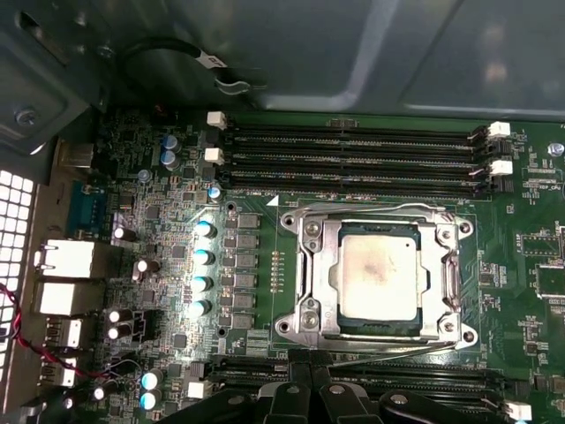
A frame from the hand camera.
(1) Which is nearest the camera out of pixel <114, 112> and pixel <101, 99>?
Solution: Pixel <101, 99>.
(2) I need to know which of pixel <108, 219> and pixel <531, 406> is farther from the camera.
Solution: Pixel <108, 219>.
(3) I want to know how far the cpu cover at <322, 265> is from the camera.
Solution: 17.9 centimetres.
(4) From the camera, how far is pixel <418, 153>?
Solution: 19.1 centimetres.
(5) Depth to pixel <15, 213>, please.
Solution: 14.8 centimetres.
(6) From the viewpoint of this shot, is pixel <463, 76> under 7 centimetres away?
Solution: No.
